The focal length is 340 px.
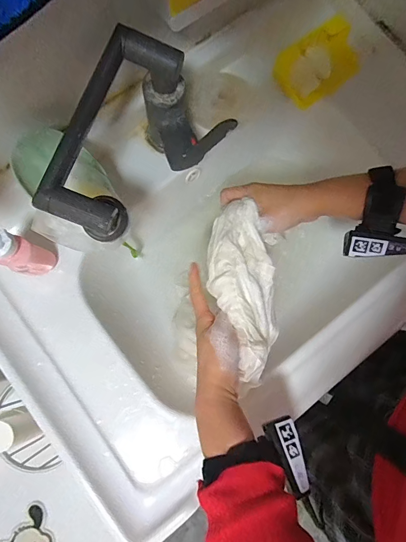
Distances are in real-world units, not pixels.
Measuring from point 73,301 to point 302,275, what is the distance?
0.359 metres

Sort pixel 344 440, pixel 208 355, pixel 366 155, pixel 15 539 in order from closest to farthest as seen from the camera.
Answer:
pixel 208 355 < pixel 344 440 < pixel 366 155 < pixel 15 539

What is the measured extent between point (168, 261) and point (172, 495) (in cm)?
33.8

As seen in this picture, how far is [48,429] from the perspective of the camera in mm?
401

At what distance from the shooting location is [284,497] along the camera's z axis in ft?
0.951

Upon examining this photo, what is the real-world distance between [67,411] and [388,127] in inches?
23.58

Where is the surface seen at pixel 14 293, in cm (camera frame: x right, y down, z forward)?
(-23.9, 2.8, 43.1)

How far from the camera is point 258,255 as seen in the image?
40.1 cm

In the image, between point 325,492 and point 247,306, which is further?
point 325,492

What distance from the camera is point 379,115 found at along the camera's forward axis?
0.514 meters

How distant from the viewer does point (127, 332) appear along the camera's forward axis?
1.572 feet

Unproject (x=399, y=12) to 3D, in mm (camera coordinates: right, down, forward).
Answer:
(285, -373, 492)

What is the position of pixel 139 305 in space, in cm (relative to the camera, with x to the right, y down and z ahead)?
(-9.9, 5.3, 53.0)

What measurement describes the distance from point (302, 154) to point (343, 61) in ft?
0.465

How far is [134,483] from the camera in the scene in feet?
1.331

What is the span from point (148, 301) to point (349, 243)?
310 mm

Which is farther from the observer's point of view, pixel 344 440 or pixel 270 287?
pixel 344 440

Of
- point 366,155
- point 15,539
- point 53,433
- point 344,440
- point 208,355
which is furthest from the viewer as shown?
point 15,539

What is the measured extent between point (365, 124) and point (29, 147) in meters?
0.473

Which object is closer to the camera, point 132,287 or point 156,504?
point 156,504

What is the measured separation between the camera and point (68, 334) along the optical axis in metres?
0.436

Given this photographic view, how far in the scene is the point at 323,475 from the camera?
18.07 inches

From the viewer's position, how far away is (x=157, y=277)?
1.880ft
